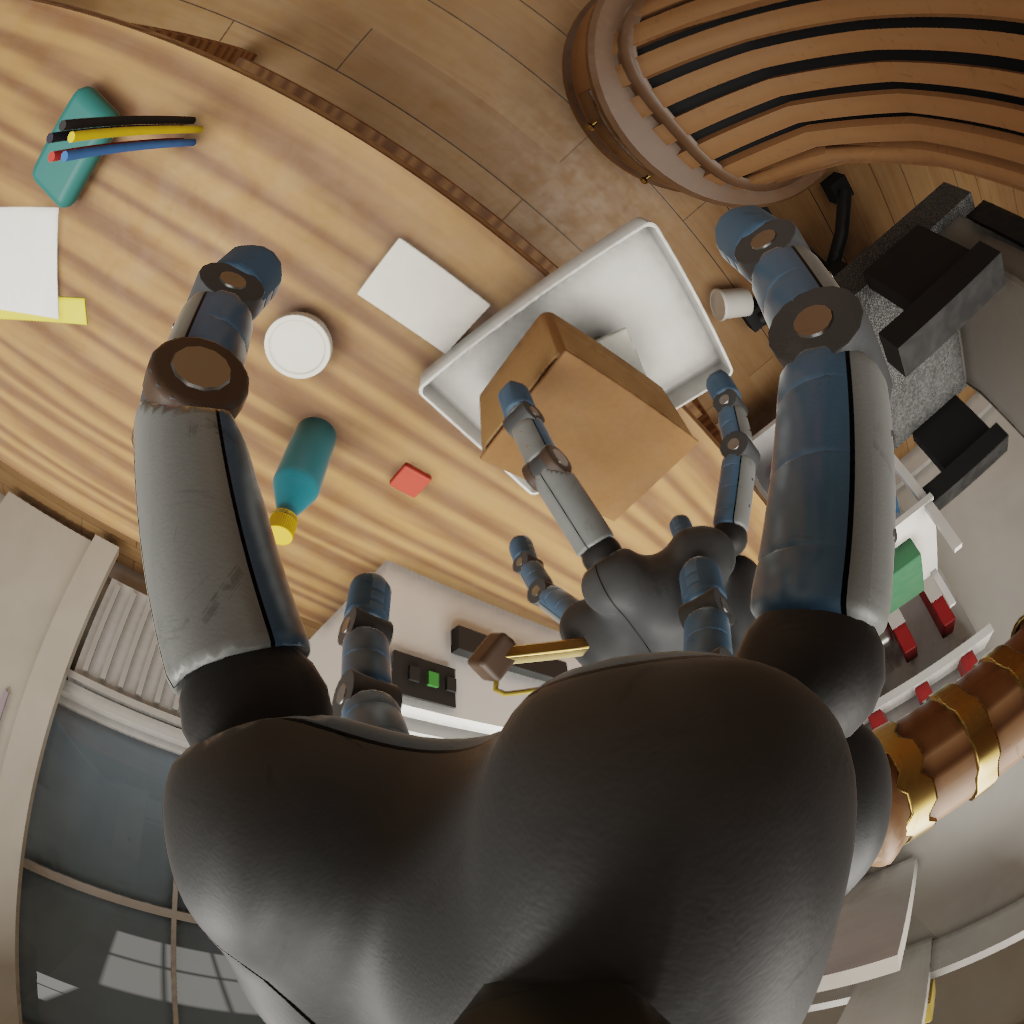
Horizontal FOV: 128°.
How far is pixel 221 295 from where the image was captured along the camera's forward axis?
0.282 ft

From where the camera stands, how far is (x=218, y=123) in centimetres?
24.3

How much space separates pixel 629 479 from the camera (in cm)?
41.0

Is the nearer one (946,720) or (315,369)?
(946,720)

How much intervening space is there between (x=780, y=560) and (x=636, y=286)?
0.428 meters

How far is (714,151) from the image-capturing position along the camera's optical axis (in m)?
0.595

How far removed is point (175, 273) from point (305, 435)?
0.235 m

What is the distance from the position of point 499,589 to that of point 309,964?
28.55 inches

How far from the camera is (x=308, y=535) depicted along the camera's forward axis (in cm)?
62.5

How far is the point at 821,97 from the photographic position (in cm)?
36.0

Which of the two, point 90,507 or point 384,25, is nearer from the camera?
point 90,507

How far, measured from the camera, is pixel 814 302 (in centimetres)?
7.0

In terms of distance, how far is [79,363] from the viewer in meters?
0.373

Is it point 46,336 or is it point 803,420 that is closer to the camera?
point 803,420

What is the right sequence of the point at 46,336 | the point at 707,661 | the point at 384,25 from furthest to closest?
the point at 384,25 → the point at 46,336 → the point at 707,661

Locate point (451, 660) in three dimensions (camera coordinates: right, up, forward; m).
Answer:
(-0.089, -0.217, 0.646)

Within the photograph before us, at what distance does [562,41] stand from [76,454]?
49.00 inches

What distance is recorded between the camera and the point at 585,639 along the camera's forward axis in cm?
25.6

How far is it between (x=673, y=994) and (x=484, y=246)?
0.453 metres

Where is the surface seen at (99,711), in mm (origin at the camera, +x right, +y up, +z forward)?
(-1736, -840, 1249)

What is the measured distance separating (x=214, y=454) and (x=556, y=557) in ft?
2.151

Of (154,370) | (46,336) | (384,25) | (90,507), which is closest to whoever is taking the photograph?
(154,370)

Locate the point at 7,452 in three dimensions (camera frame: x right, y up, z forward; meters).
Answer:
(-0.841, 0.099, 0.427)
